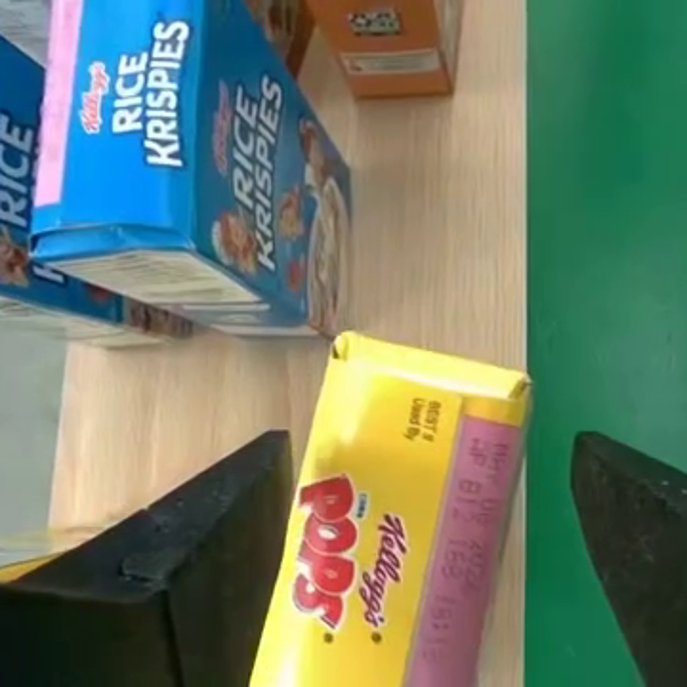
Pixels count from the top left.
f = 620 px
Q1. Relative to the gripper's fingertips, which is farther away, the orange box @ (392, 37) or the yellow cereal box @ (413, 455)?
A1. the orange box

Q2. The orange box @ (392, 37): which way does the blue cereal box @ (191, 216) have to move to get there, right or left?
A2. right

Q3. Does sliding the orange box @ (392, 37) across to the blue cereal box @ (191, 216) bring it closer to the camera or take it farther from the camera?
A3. closer

